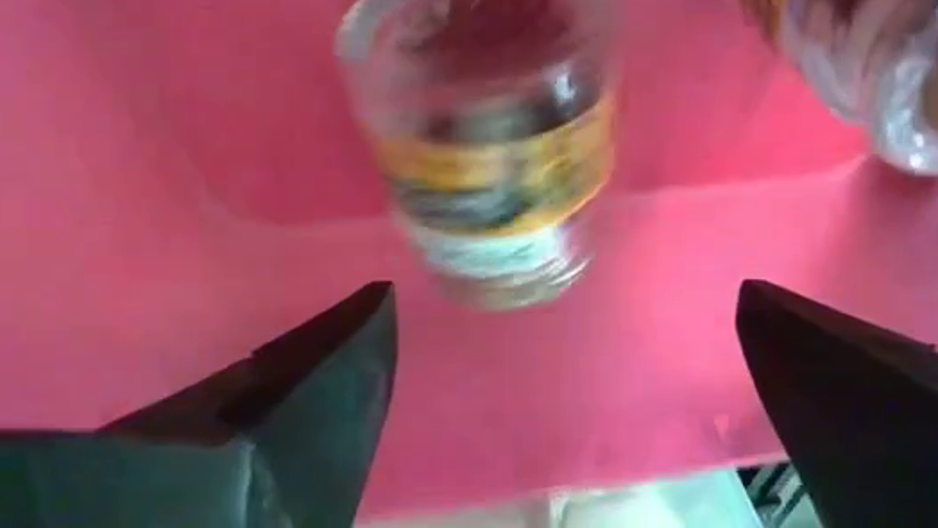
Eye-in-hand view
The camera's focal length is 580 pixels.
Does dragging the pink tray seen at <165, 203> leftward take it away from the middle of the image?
Yes
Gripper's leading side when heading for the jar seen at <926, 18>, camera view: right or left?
Right
